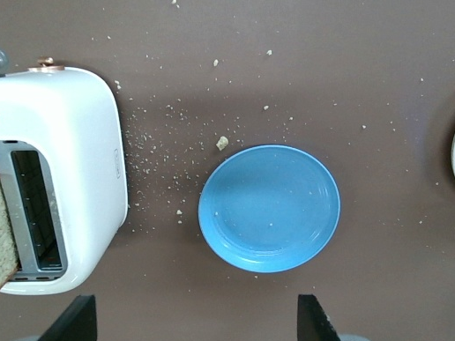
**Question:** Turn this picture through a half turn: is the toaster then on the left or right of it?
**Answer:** right

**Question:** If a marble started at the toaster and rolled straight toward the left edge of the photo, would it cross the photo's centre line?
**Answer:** no

